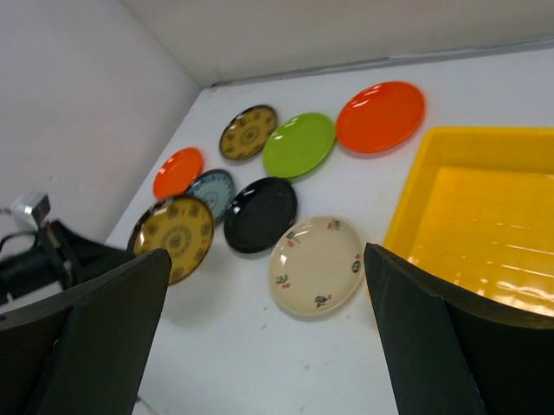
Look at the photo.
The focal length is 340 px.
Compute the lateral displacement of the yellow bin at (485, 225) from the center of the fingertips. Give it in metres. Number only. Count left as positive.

-0.252

